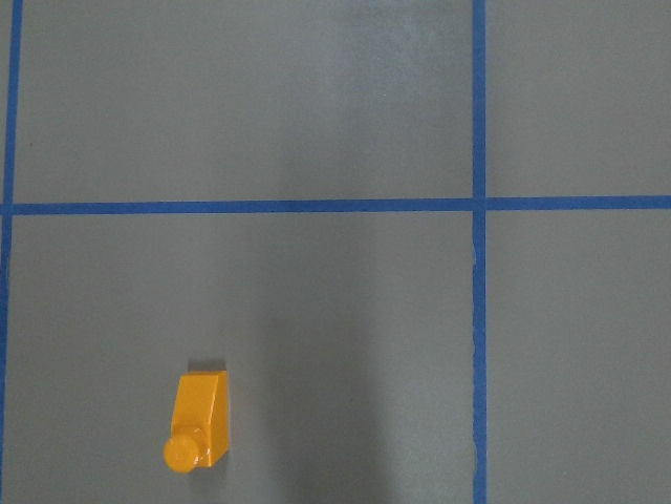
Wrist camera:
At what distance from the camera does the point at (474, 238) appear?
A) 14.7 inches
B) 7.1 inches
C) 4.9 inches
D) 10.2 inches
A
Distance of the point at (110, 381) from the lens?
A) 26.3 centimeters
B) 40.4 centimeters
B
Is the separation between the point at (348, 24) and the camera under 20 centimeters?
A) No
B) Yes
A
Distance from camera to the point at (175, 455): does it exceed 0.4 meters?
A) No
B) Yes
A
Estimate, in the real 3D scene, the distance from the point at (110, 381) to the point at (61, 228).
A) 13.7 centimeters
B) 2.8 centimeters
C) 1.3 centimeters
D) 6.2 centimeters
A
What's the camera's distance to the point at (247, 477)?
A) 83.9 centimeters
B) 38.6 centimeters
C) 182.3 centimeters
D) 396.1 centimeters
B
